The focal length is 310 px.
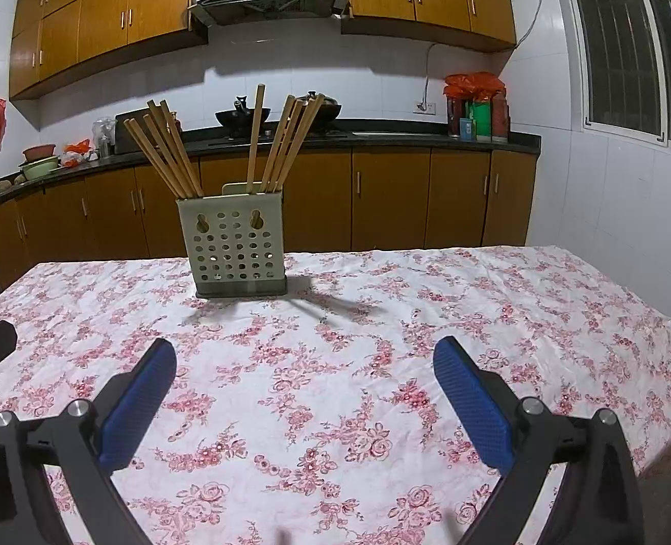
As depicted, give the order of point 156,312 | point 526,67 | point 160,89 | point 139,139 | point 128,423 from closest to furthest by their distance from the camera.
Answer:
point 128,423
point 139,139
point 156,312
point 526,67
point 160,89

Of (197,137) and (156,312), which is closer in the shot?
(156,312)

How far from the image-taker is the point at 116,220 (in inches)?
57.10

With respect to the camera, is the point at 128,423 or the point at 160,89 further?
the point at 160,89

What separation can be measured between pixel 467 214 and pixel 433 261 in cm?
131.4

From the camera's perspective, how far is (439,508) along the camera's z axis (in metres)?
0.169

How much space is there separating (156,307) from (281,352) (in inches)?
8.07

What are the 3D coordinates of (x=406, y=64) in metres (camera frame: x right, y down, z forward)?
(0.523, -1.397, 1.760)

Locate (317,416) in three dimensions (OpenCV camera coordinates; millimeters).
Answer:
(-13, 124, 250)

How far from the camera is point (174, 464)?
7.43 inches

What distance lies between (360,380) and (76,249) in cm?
206.0

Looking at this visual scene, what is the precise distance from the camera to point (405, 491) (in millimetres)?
185

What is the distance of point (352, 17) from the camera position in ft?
4.361

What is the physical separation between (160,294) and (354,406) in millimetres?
331

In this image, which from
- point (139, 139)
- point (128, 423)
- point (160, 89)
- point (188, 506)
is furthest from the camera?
point (160, 89)

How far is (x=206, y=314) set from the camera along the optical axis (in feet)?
1.249

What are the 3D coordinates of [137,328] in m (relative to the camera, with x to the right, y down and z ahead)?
(-0.250, 0.075, 0.339)

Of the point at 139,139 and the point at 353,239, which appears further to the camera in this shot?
the point at 353,239

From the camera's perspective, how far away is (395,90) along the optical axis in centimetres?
183.8

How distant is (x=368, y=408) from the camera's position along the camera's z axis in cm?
25.8

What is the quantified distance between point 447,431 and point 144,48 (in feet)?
7.457

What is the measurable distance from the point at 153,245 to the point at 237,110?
0.877 meters

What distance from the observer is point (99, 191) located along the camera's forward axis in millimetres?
1360
